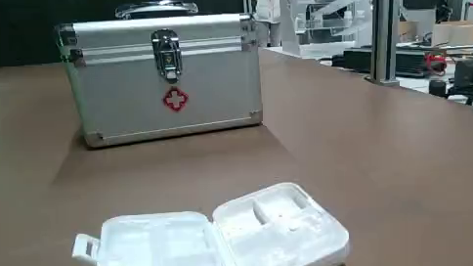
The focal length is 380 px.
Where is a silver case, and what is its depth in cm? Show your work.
Location: (119, 85)
Edges: (72, 86), (258, 67)
Size in pixels = sqrt((258 - 72)^2 + (86 - 67)^2) = 187 px
Actual size: about 24.2 cm
Depth = focal length * actual size / size in pixels = 380 * 24.2 / 187 = 49.2 cm
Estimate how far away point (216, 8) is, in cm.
165.3
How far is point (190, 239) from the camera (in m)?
0.27
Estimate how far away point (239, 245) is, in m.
0.26
